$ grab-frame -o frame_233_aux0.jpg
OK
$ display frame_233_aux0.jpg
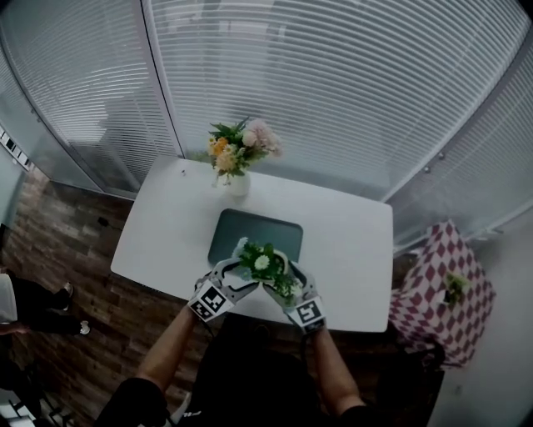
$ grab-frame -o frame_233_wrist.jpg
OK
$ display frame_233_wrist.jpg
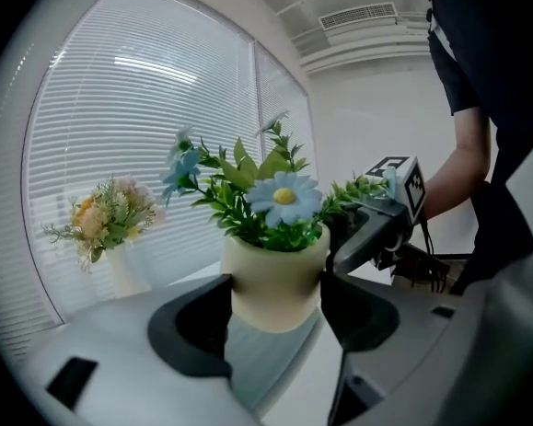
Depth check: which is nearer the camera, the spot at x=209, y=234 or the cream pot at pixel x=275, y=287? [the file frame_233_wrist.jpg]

the cream pot at pixel x=275, y=287

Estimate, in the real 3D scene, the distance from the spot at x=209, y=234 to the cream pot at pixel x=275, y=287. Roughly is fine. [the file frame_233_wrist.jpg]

roughly 57 centimetres

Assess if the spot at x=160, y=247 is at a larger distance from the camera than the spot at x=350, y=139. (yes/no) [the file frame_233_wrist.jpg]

no

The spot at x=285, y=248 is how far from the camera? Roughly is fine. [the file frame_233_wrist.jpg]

roughly 8 centimetres

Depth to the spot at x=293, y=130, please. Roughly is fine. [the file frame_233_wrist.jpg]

roughly 114 centimetres

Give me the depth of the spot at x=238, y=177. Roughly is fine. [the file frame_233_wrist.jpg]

roughly 9 centimetres

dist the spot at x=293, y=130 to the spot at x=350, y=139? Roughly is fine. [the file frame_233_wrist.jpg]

roughly 76 centimetres

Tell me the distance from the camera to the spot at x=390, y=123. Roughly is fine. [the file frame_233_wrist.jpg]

roughly 102 centimetres

